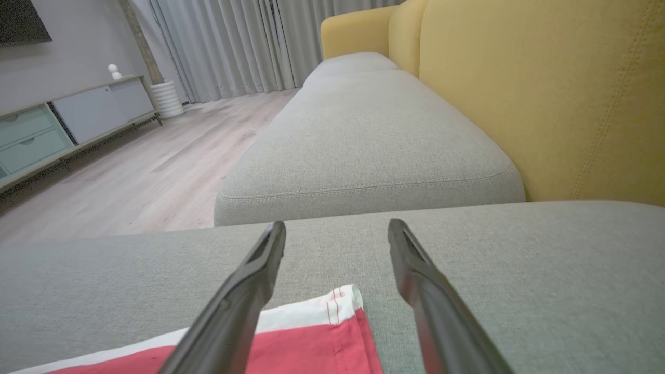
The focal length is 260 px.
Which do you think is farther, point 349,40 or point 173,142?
point 349,40

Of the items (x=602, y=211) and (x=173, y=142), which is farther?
(x=173, y=142)

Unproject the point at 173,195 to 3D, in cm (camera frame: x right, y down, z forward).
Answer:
(-79.0, -6.1, 125.7)

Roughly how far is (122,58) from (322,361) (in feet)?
11.858

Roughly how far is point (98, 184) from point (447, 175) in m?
1.965

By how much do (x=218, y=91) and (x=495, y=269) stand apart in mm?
3934

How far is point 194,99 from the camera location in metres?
3.472

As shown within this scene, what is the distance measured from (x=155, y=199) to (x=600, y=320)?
4.987 feet

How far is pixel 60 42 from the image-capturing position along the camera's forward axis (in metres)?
1.970

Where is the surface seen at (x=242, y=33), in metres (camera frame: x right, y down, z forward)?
(-1.082, -2.086, 3.009)

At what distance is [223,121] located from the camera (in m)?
2.356

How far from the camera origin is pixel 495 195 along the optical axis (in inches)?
16.20

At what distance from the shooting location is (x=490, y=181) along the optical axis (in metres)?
0.411

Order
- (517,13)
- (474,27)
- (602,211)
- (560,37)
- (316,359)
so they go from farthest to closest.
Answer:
(474,27), (517,13), (560,37), (602,211), (316,359)

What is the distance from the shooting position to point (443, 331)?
6.4 cm

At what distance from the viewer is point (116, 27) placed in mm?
2465

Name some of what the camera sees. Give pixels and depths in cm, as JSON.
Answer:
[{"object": "yellow backrest", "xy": [546, 93], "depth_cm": 38.2}]

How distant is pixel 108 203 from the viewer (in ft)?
4.217
